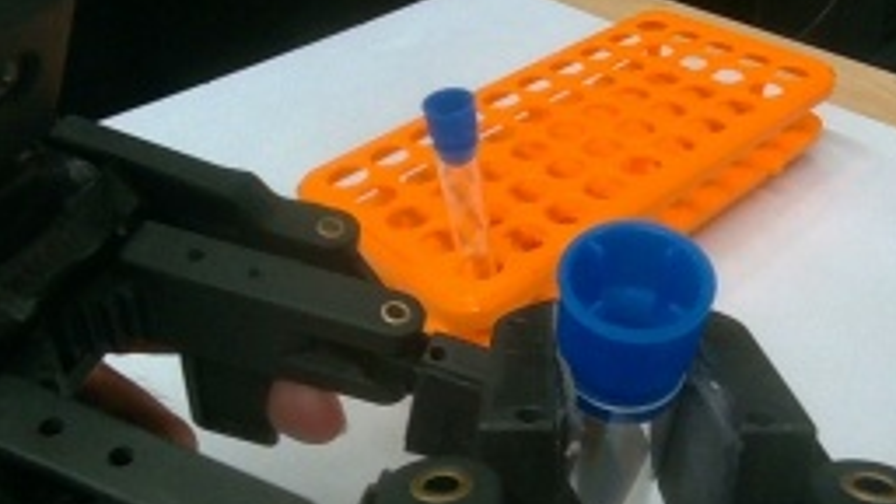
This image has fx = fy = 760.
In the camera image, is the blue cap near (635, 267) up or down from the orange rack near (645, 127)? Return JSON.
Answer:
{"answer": "down"}
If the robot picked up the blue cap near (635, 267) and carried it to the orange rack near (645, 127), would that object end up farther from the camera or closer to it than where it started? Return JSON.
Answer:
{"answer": "farther"}
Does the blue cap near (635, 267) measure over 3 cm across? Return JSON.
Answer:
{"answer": false}
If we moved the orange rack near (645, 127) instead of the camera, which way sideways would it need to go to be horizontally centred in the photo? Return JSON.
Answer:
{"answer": "left"}
